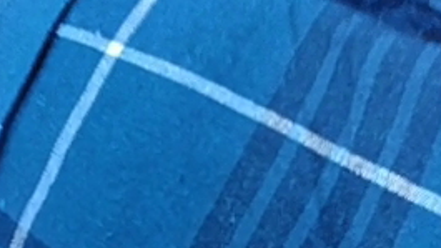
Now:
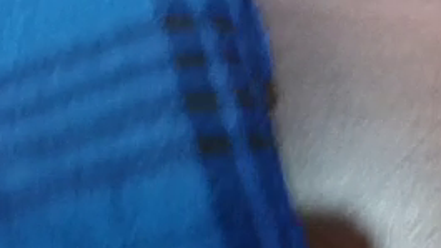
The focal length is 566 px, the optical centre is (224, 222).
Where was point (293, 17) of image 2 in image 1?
out of view
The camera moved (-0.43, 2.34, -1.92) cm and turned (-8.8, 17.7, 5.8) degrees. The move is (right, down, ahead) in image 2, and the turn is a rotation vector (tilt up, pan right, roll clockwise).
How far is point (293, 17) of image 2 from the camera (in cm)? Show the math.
In image 1: out of view, so can't triangulate
Estimated depth ≈ 14.7 cm
